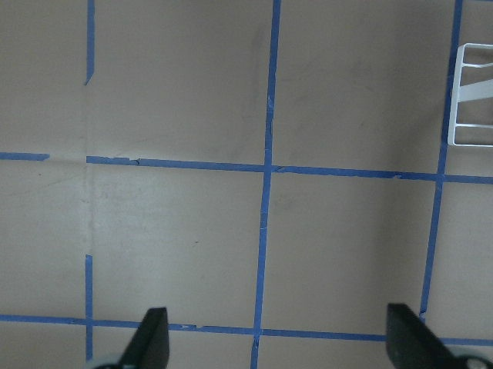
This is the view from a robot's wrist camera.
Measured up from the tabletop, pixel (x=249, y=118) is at 0 millimetres.
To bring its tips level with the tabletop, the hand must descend 341 millimetres.
